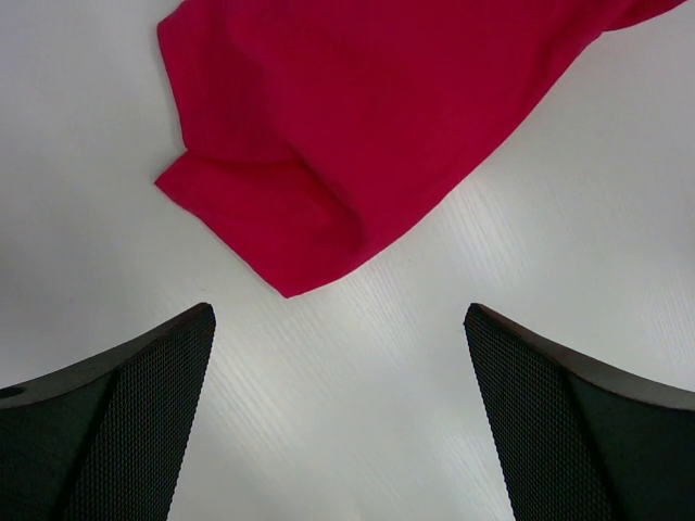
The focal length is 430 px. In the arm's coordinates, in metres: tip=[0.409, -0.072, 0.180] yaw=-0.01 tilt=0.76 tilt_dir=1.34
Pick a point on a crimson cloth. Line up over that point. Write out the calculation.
Crimson cloth: pixel (333, 116)
Spot straight below the gripper: (296, 257)
Gap right in the picture: about 0.025 m
Gap up in the picture: about 0.095 m
Picture right, in the arm's axes = (cos(yaw), sin(yaw)) = (cos(-0.01), sin(-0.01)) = (1.000, -0.010)
Picture up, in the arm's axes = (-sin(yaw), cos(yaw)) = (0.010, 1.000)
Move = gap right * picture right + gap up * picture up = 0.025 * (1.000, -0.010) + 0.095 * (0.010, 1.000) = (0.026, 0.095) m
New position = tip + move = (0.409, -0.072) + (0.026, 0.095) = (0.435, 0.023) m
Distance to move = sqrt(0.026^2 + 0.095^2) = 0.098 m
Lined up before the move (within 0.02 m)? 0.098 >= 0.02, so no
